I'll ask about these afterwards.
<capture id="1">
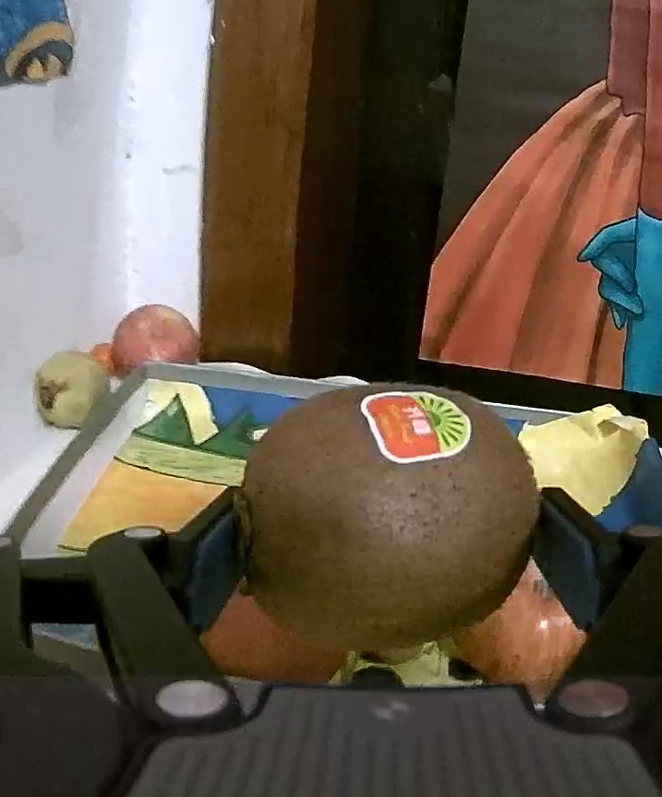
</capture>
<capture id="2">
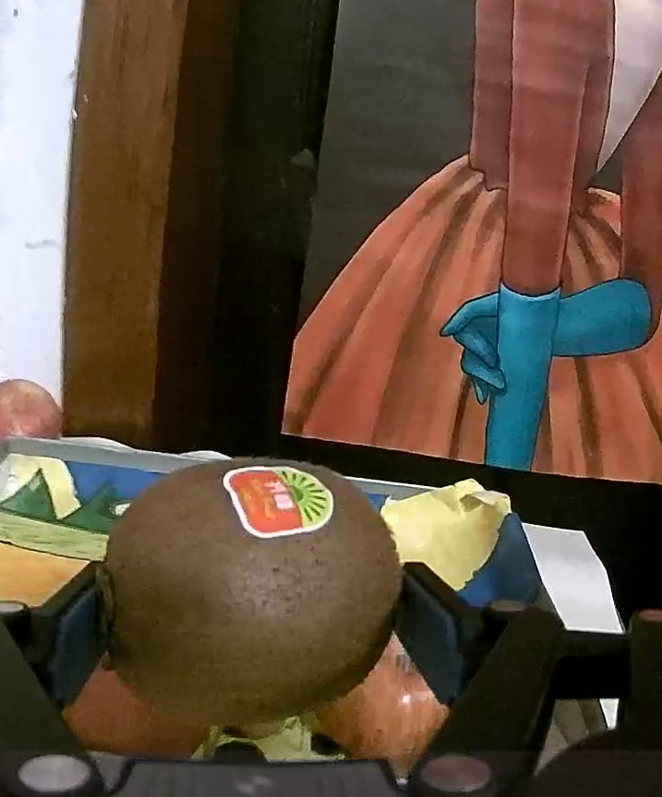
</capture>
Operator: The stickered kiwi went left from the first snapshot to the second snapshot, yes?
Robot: Yes
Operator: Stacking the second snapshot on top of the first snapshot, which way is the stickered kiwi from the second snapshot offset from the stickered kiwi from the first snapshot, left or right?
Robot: Left
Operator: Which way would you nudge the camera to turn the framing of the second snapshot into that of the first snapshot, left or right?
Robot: Left
